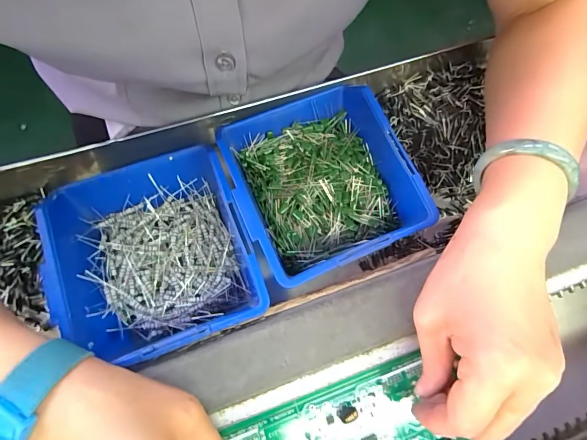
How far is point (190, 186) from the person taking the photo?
277 millimetres

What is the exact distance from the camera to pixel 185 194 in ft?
0.920

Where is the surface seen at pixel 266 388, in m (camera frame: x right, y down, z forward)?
(-0.016, 0.101, 0.212)

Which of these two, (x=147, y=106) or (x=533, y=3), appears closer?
(x=533, y=3)

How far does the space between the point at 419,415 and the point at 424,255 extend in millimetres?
98

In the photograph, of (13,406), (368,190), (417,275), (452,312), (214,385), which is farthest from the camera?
(368,190)

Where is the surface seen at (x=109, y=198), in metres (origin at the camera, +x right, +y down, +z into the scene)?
(-0.138, -0.016, 0.267)

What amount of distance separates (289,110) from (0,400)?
24.1 cm

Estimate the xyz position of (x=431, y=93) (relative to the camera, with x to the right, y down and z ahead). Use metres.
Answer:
(0.122, -0.112, 0.314)

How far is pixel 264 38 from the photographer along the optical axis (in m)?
0.212

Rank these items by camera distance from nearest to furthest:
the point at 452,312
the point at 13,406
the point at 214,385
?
the point at 13,406, the point at 452,312, the point at 214,385

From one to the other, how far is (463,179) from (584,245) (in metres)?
0.097

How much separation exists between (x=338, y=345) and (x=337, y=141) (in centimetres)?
15.3

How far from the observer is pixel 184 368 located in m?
0.209

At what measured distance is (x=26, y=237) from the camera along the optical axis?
27.7cm

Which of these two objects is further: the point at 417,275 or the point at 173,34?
the point at 417,275

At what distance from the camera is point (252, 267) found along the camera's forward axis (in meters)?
0.225

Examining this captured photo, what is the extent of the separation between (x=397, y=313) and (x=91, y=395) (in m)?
0.172

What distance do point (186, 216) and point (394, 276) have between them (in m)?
0.159

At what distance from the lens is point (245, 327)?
0.222m

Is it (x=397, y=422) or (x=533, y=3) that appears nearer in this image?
(x=397, y=422)

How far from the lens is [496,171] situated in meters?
0.215

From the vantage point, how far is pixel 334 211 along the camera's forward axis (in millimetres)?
275
